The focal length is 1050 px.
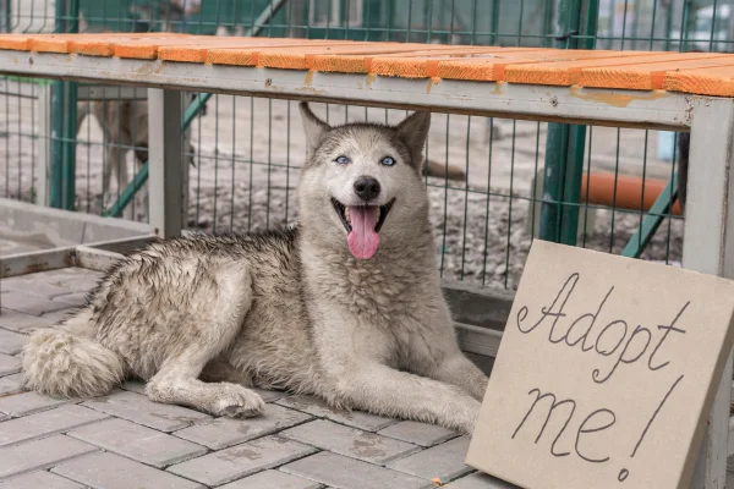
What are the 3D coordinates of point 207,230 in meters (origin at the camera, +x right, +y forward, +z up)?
(-1.18, 7.77, 0.10)

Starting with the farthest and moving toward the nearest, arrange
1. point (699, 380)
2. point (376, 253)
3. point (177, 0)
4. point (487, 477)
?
point (177, 0), point (376, 253), point (487, 477), point (699, 380)

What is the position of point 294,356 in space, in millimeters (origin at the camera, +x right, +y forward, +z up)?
(-282, 4074, -434)

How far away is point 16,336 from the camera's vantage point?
4719 millimetres

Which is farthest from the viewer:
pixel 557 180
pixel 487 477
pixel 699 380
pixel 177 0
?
pixel 177 0

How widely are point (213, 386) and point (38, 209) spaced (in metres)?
3.42

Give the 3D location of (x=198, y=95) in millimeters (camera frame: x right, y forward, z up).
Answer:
(-1056, 6590, 933)

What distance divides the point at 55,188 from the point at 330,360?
4.13m

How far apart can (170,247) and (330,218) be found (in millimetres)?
719

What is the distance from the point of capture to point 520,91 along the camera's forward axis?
3.04 meters

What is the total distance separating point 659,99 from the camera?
2766 mm

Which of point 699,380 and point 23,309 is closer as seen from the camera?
point 699,380

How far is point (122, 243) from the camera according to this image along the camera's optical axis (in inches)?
219

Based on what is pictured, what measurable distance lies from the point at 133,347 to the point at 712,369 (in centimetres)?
224

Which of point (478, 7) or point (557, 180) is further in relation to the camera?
point (478, 7)

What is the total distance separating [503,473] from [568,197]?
7.06 feet

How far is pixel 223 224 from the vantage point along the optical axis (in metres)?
7.99

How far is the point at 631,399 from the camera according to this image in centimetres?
287

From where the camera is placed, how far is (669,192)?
16.5 feet

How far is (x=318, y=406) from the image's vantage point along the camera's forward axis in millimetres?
3955

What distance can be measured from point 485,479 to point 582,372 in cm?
49

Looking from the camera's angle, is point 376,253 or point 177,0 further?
point 177,0

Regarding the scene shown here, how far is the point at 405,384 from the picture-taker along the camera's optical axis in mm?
3793
